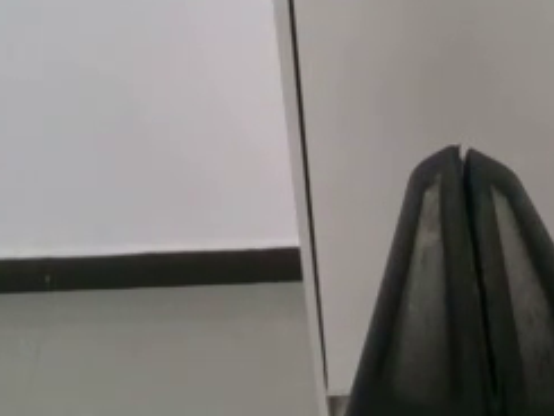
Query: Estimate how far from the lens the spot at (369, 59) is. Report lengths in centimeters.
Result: 44.9 cm
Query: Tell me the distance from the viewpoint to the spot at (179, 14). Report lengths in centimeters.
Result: 74.5 cm
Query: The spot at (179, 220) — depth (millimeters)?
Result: 957 mm
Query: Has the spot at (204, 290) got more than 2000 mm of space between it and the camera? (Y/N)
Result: N
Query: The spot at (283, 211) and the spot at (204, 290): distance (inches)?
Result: 7.0 in
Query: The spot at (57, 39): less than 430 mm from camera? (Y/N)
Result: N
